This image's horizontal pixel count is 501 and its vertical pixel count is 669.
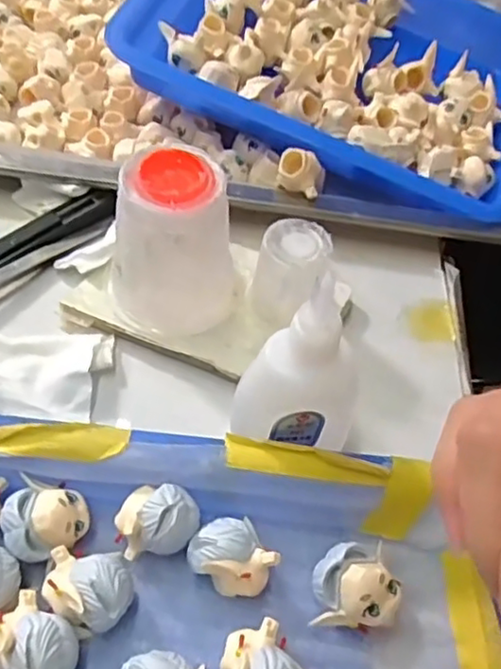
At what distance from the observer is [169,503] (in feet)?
0.688

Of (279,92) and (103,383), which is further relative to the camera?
(279,92)

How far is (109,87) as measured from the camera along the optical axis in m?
0.368

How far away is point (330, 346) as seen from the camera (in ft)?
0.653

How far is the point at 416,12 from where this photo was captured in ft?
1.378

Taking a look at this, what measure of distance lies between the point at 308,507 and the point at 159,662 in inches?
2.93

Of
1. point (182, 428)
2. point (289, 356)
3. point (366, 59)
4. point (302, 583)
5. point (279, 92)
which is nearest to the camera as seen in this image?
point (289, 356)

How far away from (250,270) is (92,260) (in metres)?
0.072

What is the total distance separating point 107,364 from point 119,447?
0.057 metres

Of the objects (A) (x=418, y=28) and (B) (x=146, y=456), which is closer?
(B) (x=146, y=456)

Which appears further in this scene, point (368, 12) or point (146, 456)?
point (368, 12)

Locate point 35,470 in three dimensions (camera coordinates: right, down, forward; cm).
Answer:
(-7.6, 4.8, 22.2)

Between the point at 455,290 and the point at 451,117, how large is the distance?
4.08 inches

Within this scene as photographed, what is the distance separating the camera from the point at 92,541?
0.225 m

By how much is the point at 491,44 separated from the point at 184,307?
27.7 centimetres

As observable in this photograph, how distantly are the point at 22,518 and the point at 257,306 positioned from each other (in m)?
0.131

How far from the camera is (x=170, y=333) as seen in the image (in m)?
0.278

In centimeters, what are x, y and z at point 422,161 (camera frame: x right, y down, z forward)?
(8.7, -8.7, 34.5)

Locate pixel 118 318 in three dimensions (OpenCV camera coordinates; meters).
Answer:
(-0.057, -0.007, 0.279)

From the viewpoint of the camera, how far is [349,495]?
22.4 cm

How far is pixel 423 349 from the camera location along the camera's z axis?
0.299 metres

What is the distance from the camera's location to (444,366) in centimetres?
29.4

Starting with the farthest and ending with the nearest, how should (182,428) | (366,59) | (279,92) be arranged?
(366,59) → (279,92) → (182,428)
